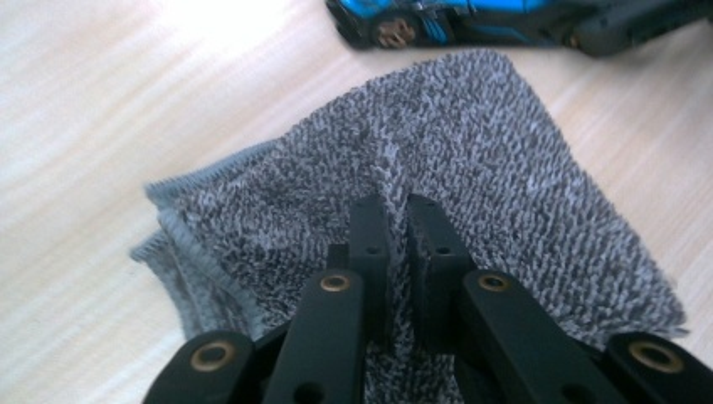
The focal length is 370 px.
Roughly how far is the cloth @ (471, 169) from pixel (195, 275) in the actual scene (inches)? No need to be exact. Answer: 4 inches
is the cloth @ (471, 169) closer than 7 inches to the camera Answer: yes
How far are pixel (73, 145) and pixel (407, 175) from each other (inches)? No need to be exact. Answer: 6 inches
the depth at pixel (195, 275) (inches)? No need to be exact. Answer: 5 inches
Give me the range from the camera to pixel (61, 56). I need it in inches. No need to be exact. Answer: 7 inches
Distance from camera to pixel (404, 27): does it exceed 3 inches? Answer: yes
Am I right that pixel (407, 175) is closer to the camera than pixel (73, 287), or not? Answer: yes
